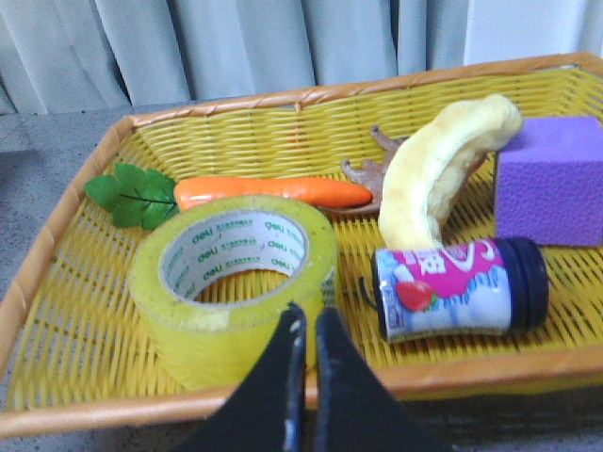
(1) Distance of the spot at (507, 361) from camera < 7.7 cm?
Solution: nope
(2) In this image, which is closer: the spot at (268, 365) or the spot at (248, 226)?
Solution: spot at (268, 365)
(3) What's the z-distance of the spot at (232, 37) from the camera (centimetres)? Leave out the unit.
Solution: 55.9
(4) Are the camera and the spot at (152, 350) separated by more than 10 cm?
Solution: yep
(5) Camera distance of the spot at (182, 78) (centimetres)? Leave out the unit.
Solution: 59.0
(6) Is the spot at (553, 333) less than 53 cm out from the lens?
Solution: yep
(7) What is the Euclidean distance between the spot at (507, 361) and the spot at (553, 333) (centimetres)? Leave out the unit.
Solution: 10.3
